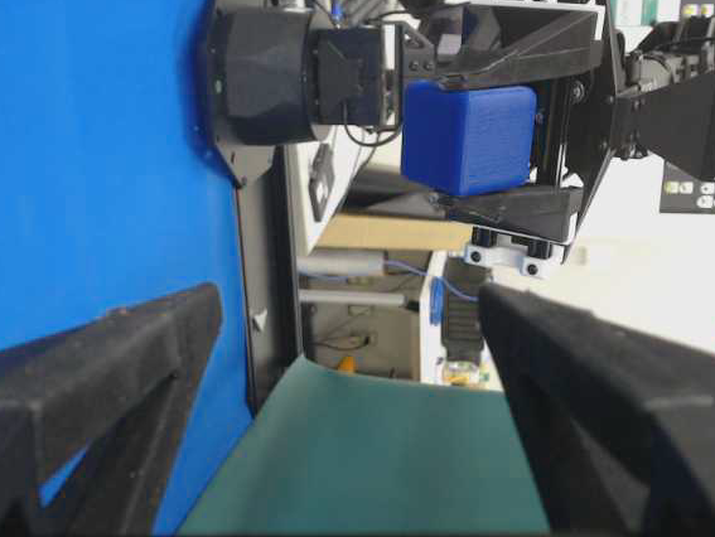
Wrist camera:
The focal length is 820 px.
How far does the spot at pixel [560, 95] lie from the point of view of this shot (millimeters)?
377 millimeters

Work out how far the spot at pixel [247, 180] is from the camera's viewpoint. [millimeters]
793 millimeters

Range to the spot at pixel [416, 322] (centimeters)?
254.5 centimeters

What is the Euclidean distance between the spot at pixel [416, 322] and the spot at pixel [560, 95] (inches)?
86.0 inches

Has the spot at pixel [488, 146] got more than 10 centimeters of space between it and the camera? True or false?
true

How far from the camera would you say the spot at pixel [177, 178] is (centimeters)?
68.7 centimeters

